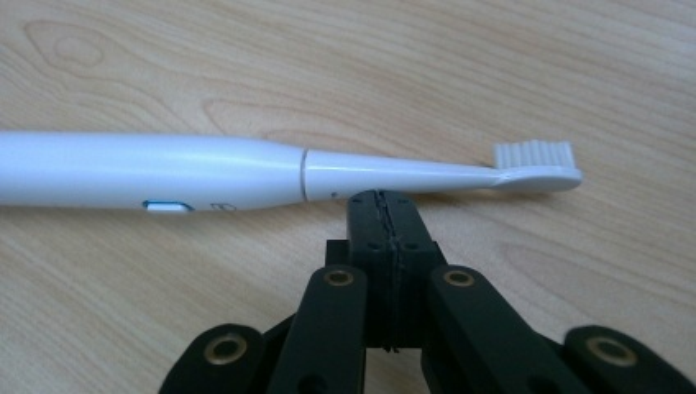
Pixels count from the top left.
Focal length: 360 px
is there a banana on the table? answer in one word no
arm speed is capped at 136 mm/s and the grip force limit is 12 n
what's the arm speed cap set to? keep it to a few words 136 mm/s
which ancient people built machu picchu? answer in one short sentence the inca built machu picchu.
Is the gap between the camera and the toothbrush at (206, 168) smaller than 20 centimetres? yes
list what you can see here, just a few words electric toothbrush, black gripper, wooden surface
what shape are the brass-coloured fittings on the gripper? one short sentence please they're round, like little rings.
